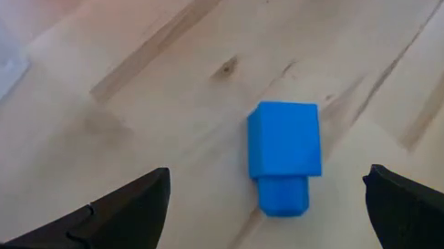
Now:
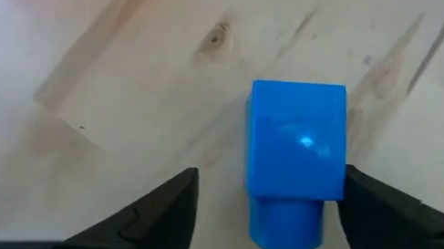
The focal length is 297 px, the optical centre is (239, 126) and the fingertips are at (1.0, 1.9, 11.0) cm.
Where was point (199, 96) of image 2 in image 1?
[212, 107]
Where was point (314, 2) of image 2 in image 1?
[296, 54]
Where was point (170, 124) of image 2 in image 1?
[190, 123]
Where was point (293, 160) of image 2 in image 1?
[286, 149]
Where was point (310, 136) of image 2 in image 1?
[295, 136]
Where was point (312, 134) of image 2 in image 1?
[296, 135]
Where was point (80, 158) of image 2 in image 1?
[121, 140]
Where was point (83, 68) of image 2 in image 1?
[130, 77]
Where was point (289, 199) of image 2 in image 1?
[284, 175]
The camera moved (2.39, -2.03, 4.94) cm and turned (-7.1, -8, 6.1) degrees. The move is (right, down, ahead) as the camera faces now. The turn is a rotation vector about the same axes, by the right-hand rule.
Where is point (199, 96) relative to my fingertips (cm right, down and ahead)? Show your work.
In image 1: (212, 107)
Lens distortion: small
Corrected for the turn = (212, 107) rotated by (7.1, 8, -6.1) degrees = (250, 71)
Shift in x = 250 − 199 = 51 px
Pixels from centre = 250 − 239 = 11 px
Depth = (focal length × move right − pixels from centre × move ahead) / shift = (297 × 2.39 − 11 × 4.94) / 51 = (709.83 − 54.34) / 51 = 655.49 / 51 = 12.9 cm
Right of the camera = (x − centre x) × depth / focal length = (199 − 239) × 12.9 / 297 = -1.7 cm
Down from the camera = (y − centre y) × depth / focal length = (96 − 126) × 12.9 / 297 = -1.3 cm
Offset = (right, down, depth) − fingertips = (-1.7, -1.3, 12.9) − (1.0, 1.9, 11.0) = (-2.7, -3.2, 1.9) cm
Is that point where the fingertips would close? no
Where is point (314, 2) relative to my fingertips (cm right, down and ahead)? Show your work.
In image 1: (296, 54)
Lens distortion: small
Corrected for the turn = (296, 54) rotated by (7.1, 8, -6.1) degrees = (333, 2)
Shift in x = 333 − 314 = 19 px
Pixels from centre = 333 − 239 = 94 px
Depth = (focal length × move right − pixels from centre × move ahead) / shift = (297 × 2.39 − 94 × 4.94) / 19 = (709.83 − 464.36) / 19 = 245.47 / 19 = 12.9 cm
Right of the camera = (x − centre x) × depth / focal length = (314 − 239) × 12.9 / 297 = 3.3 cm
Down from the camera = (y − centre y) × depth / focal length = (2 − 126) × 12.9 / 297 = -5.4 cm
Offset = (right, down, depth) − fingertips = (3.3, -5.4, 12.9) − (1.0, 1.9, 11.0) = (2.3, -7.3, 1.9) cm
Is that point where the fingertips would close? no
